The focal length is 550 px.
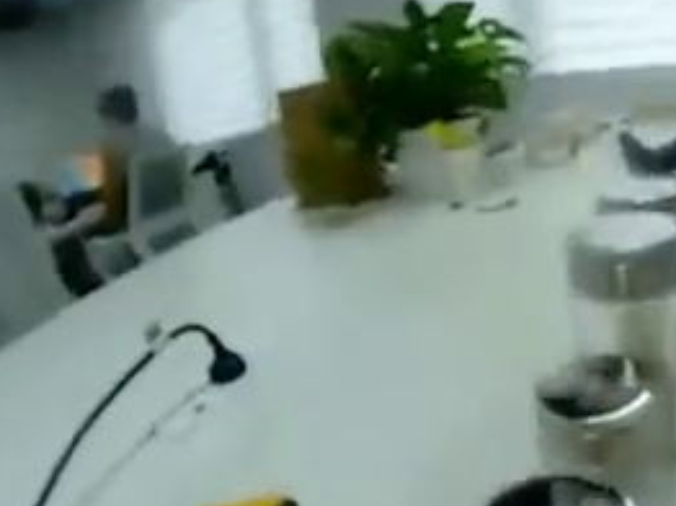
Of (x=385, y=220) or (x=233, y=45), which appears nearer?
(x=385, y=220)

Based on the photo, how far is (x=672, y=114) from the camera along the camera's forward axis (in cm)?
146.8

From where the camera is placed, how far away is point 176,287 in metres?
0.82

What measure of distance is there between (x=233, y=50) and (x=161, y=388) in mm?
3397

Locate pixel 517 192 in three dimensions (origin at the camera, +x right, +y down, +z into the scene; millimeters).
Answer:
(302, -105, 877)

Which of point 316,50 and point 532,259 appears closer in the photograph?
point 532,259

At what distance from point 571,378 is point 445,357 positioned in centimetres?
22.9

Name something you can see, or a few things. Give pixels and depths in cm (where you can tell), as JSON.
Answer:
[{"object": "potted plant", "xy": [429, 81], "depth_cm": 90.5}, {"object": "black cable", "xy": [76, 440]}, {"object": "white table", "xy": [347, 404], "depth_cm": 37.6}]

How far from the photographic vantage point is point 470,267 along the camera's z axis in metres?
0.58

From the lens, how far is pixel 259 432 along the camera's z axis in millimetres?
371

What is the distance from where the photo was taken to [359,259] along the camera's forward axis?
0.71 meters

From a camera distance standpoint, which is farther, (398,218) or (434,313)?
(398,218)

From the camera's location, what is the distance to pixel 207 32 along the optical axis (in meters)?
3.60

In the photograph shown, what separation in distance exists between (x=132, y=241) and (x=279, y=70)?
60.07 inches

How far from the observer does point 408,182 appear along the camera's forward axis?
1.02m

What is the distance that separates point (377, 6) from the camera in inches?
107.61

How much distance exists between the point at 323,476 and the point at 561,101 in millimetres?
2411

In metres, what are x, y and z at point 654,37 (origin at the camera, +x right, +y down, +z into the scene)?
(1.315, -0.988, 1.940)
